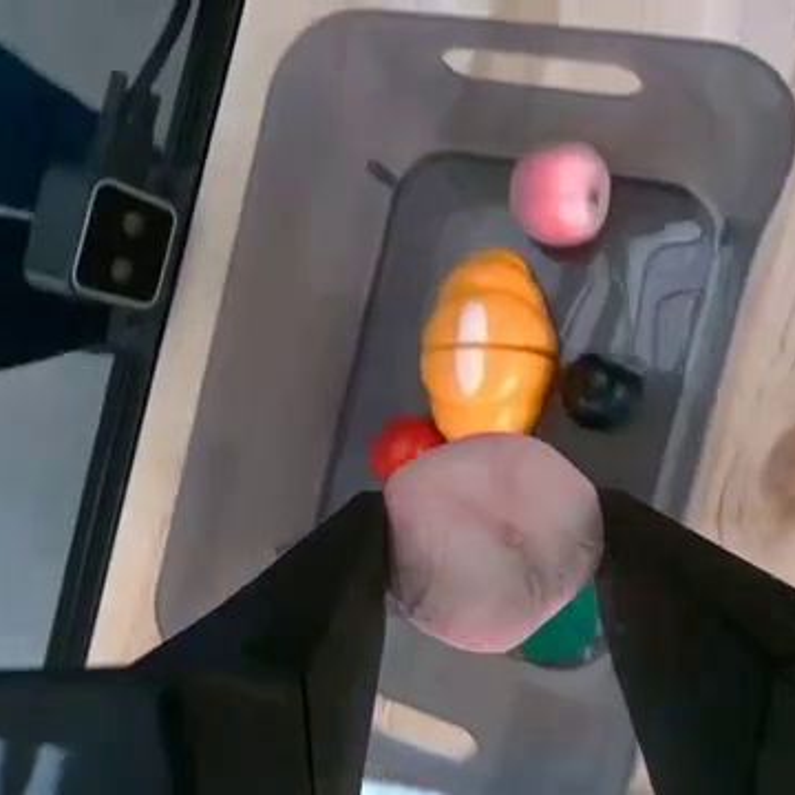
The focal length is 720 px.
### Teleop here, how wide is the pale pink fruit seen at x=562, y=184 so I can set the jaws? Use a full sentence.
The breadth of the pale pink fruit seen at x=562, y=184 is about 31 mm.

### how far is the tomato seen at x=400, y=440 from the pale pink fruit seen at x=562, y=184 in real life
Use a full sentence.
The estimated distance from the tomato seen at x=400, y=440 to the pale pink fruit seen at x=562, y=184 is 100 mm.

